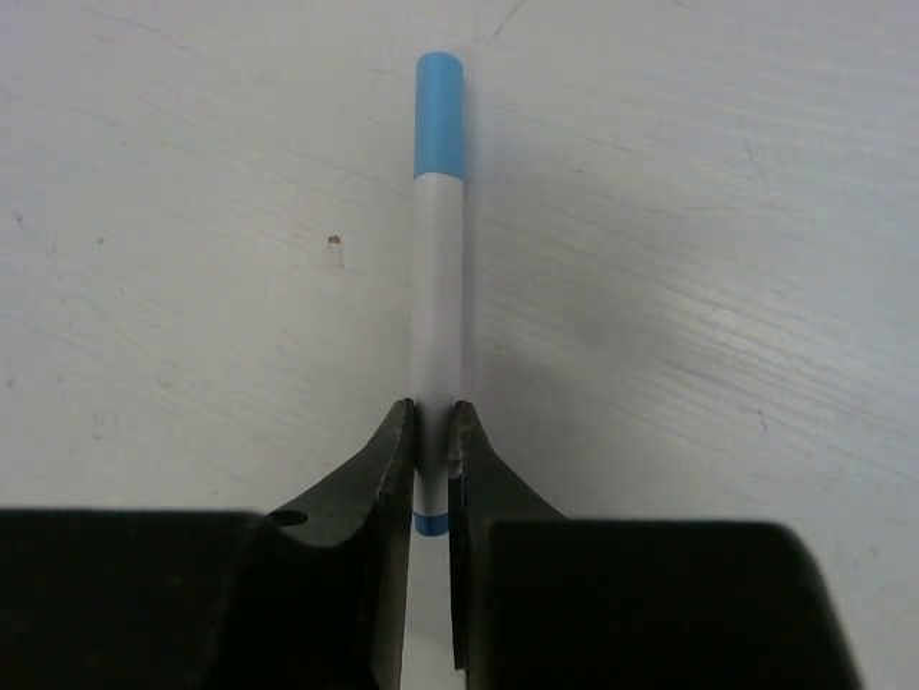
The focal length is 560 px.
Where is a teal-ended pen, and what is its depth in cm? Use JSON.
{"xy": [435, 373], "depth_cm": 14.1}
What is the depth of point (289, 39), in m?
0.167
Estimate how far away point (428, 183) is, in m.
0.139
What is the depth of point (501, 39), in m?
0.152
